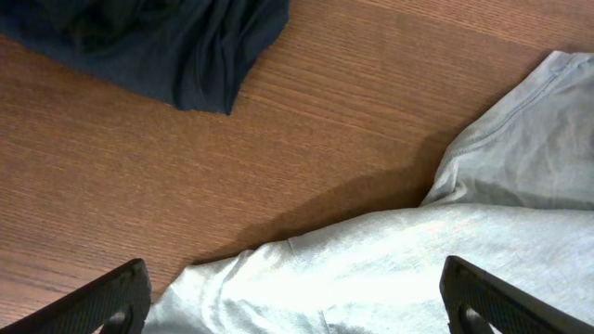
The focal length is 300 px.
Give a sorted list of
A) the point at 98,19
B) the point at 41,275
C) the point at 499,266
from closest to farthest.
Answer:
the point at 98,19
the point at 41,275
the point at 499,266

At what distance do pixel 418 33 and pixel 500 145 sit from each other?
11.1 cm

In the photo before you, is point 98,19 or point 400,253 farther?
point 400,253

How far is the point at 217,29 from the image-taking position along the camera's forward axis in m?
0.20

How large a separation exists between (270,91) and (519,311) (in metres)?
0.20

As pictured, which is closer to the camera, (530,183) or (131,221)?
(131,221)

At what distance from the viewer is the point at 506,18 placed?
9.88 inches

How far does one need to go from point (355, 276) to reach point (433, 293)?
6.2cm

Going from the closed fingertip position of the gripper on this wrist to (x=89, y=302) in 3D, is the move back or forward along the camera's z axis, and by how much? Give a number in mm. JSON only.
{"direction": "back", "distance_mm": 26}

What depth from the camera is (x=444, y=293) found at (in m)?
0.10

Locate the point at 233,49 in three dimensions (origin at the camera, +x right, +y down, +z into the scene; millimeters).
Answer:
(-43, -80, 205)

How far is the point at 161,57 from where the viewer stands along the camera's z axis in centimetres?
19.5

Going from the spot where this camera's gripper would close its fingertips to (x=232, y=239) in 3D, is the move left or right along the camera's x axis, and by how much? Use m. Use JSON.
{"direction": "left", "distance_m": 0.046}

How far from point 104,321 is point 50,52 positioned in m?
0.20

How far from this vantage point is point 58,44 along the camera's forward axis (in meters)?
0.19

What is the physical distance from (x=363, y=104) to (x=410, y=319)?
16.4 centimetres

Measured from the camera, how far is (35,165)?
214 millimetres

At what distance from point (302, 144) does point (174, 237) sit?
0.376 feet

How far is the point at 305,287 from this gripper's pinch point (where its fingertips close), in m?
0.13

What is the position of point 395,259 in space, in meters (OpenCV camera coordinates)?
(0.071, 0.066, 0.217)

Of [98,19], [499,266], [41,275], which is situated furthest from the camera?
[499,266]

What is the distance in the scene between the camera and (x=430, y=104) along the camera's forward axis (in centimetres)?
23.8

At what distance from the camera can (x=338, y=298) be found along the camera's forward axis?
0.21 metres

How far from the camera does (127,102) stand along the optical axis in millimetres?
223

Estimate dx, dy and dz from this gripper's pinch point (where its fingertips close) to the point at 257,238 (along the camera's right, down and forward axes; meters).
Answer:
(-0.028, 0.018, 0.123)

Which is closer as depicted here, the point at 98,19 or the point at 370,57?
the point at 98,19

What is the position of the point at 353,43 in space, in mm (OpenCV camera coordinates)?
(45, -99, 240)
